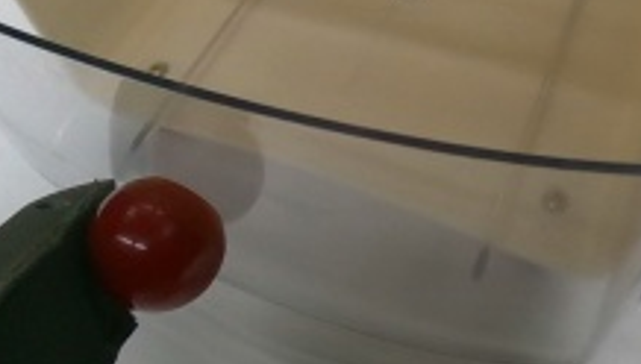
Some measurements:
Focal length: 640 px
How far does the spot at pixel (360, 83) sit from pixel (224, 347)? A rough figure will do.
7 cm
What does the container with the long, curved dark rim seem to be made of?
It seems to be made of clear plastic.
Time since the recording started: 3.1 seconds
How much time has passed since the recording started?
3.1 seconds
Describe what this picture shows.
A dark green gripper finger is next to a shiny red round object that looks like a cherry tomato, in front of a see-through container with a curved rim and a beige surface visible behind it.
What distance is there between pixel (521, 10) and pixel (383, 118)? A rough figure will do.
5 cm
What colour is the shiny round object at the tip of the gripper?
The shiny round object is red.
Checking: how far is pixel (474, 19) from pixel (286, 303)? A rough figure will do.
9 cm
